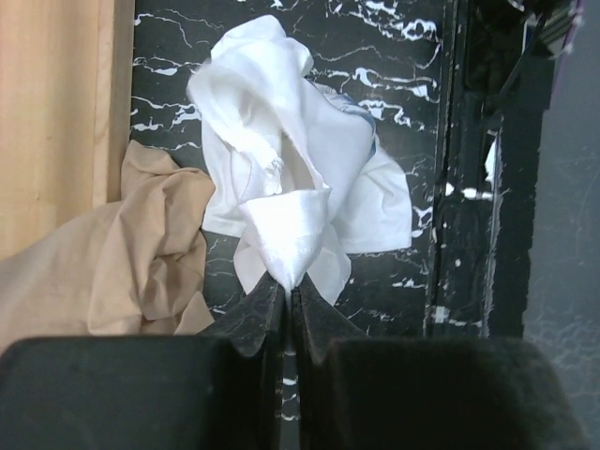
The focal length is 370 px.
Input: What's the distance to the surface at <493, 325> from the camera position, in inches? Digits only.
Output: 18.5
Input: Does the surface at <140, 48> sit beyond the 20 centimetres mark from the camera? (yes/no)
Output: Yes.
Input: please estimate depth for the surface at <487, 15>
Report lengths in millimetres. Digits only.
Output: 446
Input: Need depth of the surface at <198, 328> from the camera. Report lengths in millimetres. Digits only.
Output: 276
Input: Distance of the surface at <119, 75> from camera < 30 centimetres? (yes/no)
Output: No.
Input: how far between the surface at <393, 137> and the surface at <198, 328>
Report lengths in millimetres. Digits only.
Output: 327
